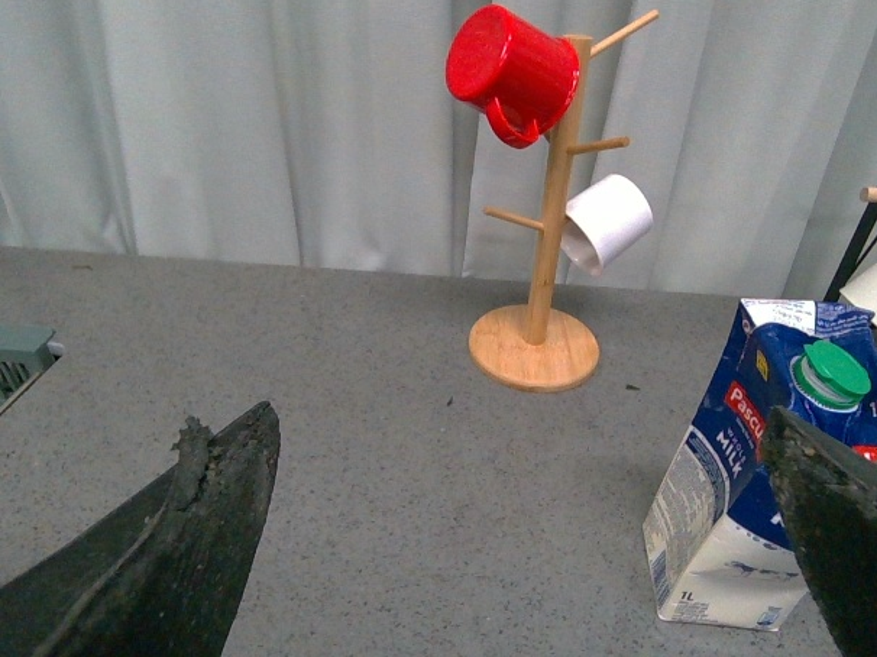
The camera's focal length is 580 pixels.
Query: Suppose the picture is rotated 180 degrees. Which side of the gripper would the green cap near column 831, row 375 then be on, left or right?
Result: left
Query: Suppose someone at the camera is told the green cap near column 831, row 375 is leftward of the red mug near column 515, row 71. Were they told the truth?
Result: no
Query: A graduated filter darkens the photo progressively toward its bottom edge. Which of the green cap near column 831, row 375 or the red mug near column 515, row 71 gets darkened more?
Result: the green cap
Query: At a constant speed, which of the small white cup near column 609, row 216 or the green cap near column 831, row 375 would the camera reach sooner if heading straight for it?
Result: the green cap
